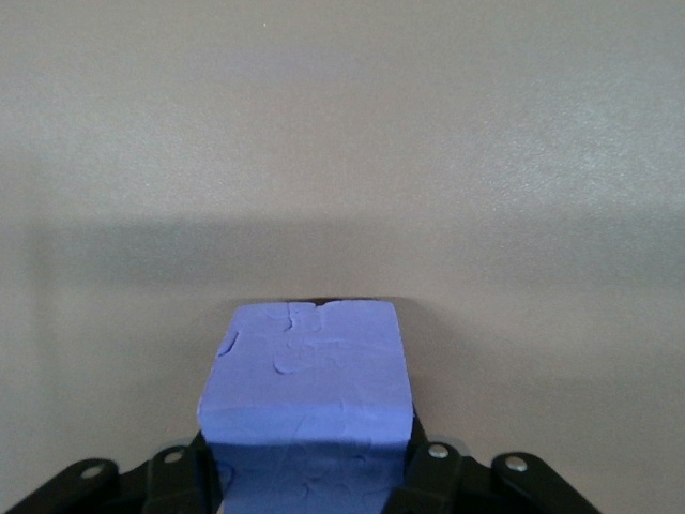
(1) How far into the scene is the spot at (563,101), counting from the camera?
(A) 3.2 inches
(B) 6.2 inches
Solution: B
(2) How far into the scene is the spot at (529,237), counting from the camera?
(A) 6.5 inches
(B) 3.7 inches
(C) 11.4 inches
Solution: A
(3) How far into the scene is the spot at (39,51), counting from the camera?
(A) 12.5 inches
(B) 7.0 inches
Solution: B
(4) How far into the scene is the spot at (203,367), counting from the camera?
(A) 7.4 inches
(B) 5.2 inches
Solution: A
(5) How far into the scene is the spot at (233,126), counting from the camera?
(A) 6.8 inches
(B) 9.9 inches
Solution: A
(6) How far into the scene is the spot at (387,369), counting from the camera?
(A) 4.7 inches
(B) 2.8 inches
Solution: A
